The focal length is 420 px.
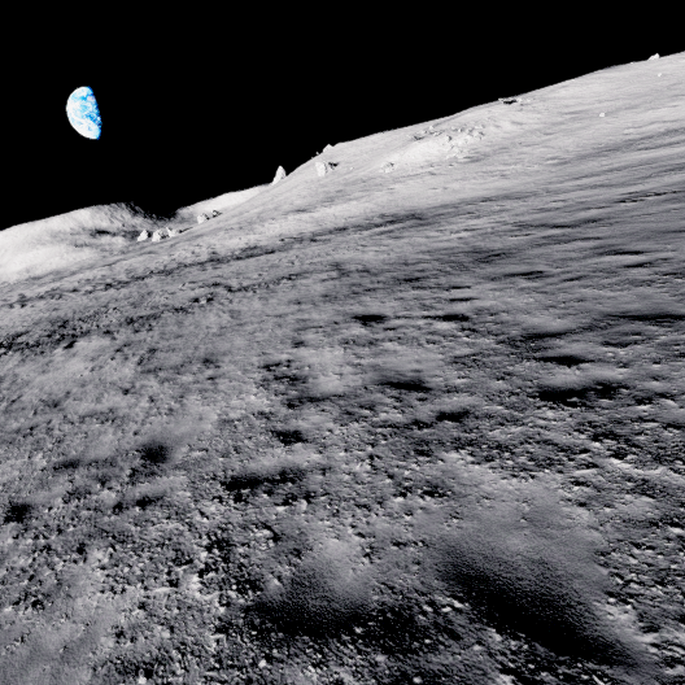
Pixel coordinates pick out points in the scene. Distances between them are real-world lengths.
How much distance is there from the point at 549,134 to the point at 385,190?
1747cm

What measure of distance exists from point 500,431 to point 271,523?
9.03 ft

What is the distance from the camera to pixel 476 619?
8.91 feet

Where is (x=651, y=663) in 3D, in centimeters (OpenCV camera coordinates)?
(173, 180, 219)

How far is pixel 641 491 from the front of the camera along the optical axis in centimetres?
339

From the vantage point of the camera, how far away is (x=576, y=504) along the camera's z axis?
11.3ft

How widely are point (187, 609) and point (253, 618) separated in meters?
0.71

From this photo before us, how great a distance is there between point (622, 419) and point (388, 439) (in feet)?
8.51

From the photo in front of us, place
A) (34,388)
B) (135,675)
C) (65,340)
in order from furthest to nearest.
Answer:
(65,340) > (34,388) > (135,675)

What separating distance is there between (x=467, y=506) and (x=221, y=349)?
869 cm

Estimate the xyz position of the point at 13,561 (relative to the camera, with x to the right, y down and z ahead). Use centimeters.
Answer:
(-393, 262, 492)

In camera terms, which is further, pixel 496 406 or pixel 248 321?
pixel 248 321

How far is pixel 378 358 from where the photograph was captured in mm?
7893

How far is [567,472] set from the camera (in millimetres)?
3820

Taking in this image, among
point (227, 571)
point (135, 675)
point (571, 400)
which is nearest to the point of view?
point (135, 675)

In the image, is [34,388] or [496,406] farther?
[34,388]

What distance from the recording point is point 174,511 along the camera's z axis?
498 centimetres

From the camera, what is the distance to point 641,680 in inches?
83.7

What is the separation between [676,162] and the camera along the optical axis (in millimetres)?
20937

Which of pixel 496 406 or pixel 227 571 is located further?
pixel 496 406

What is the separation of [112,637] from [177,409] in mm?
4991

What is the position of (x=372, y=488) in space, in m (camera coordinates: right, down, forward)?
(0.33, 1.58, 4.39)

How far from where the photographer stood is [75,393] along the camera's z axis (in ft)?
35.4
